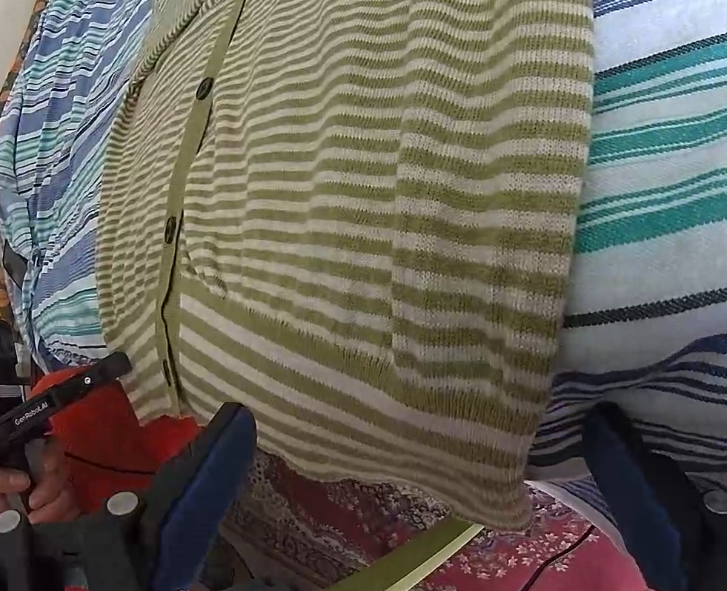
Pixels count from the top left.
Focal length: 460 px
> Assess if the surface at <418, 19> is at a larger distance from the camera than the surface at <87, 448>. Yes or no?
no
> Work out how far the cardigan located at <379, 130> is from the camera's viewpoint. I need it in cm. Tell me briefly. Not visible? Then just say "N/A".
About 12.5 centimeters.
> Does this frame include the patterned rug? Yes or no?
yes
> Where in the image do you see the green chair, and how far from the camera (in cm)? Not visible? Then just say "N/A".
N/A
